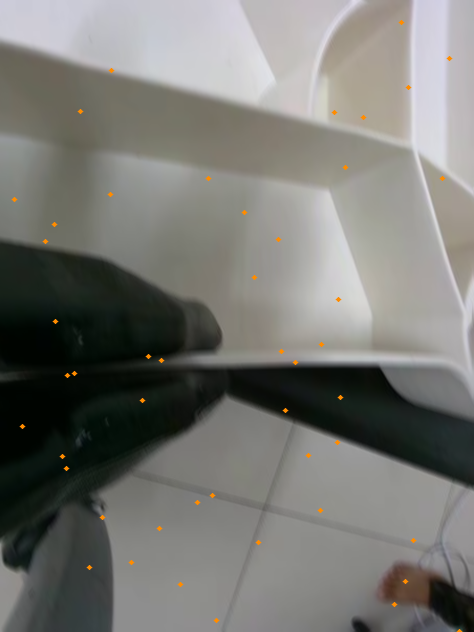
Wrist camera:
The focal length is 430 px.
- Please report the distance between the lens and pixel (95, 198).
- The depth at pixel (95, 198) is 0.132 metres.
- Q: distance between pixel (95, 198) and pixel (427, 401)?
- Pixel (95, 198) and pixel (427, 401) sit about 0.151 metres from each other.
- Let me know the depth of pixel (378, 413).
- The estimated depth of pixel (378, 413) from the camera is 0.178 metres.
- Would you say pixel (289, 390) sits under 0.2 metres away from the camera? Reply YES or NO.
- YES.
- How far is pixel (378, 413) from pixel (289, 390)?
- Pixel (289, 390) lies at a distance from pixel (378, 413) of about 0.045 metres.
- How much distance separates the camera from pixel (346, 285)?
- From the viewpoint of this photo, pixel (346, 285) is 0.175 metres away.
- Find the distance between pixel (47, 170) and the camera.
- Relative to the camera, pixel (47, 170) sits at a depth of 0.127 metres.
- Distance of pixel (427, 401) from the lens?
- Pixel (427, 401) appears at a camera distance of 0.181 metres.
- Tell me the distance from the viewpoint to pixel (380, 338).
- The distance between the lens and pixel (380, 338) is 0.179 metres.
